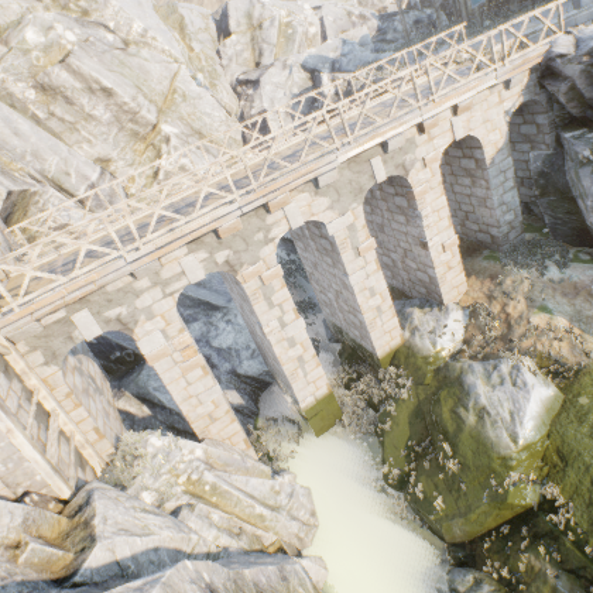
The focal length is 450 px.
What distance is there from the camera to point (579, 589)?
30.4 ft

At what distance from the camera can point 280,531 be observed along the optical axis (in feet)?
40.6

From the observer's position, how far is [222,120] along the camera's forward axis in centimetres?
2781

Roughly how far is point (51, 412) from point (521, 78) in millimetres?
16360

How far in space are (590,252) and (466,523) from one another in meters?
9.85

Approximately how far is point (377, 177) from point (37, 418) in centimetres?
1044

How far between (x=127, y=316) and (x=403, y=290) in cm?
1079

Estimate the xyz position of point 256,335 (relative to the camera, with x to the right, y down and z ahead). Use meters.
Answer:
(-1.38, 1.23, 15.86)

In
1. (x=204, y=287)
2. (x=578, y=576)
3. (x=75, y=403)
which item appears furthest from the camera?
(x=204, y=287)

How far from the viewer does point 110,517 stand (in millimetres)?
8798

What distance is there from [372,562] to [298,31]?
101 feet

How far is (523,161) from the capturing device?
16.9 meters

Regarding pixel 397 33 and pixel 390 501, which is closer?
pixel 390 501

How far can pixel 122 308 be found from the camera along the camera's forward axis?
1124cm

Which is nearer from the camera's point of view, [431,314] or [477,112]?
[477,112]

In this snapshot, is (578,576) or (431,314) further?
(431,314)

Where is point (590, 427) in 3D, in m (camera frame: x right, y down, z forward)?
(6.99, 3.01, 11.05)

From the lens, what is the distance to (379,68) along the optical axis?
2380cm

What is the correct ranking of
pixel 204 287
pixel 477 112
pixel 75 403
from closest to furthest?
pixel 75 403 < pixel 477 112 < pixel 204 287

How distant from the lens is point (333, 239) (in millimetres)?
13153

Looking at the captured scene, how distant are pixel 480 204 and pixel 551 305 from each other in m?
4.23

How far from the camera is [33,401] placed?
10.3 metres

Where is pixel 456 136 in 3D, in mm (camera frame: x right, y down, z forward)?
(5014, -5057, 13550)
